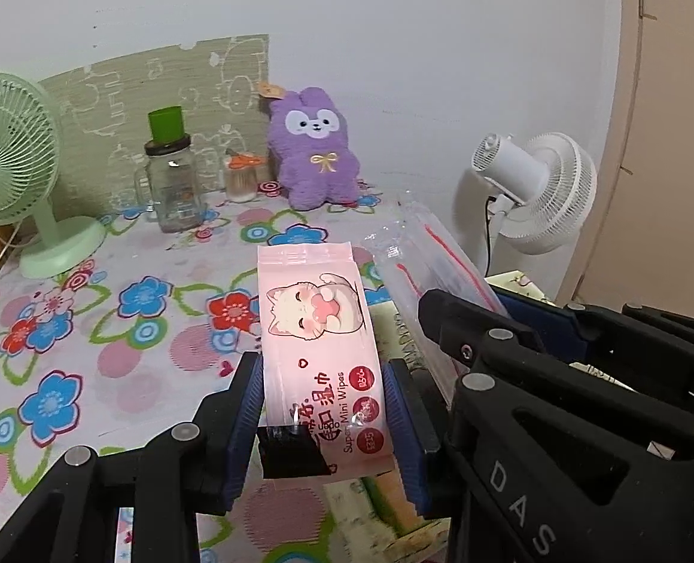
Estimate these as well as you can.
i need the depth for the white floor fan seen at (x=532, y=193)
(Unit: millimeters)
about 693 millimeters

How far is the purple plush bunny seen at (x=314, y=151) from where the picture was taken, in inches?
about 21.6 inches

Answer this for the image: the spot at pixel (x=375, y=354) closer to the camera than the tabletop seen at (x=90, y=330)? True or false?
true

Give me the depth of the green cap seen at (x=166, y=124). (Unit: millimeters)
about 434 millimeters

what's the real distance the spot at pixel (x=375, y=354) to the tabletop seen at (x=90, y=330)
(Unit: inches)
about 14.8 inches

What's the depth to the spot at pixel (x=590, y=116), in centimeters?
about 86.0 centimeters

